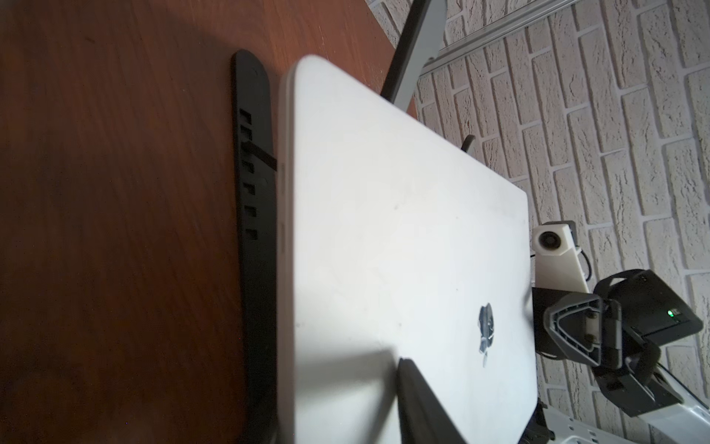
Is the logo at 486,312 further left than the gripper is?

No.

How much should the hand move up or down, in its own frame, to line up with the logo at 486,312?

3.0 cm down.

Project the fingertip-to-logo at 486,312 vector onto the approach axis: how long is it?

About 5.9 cm.

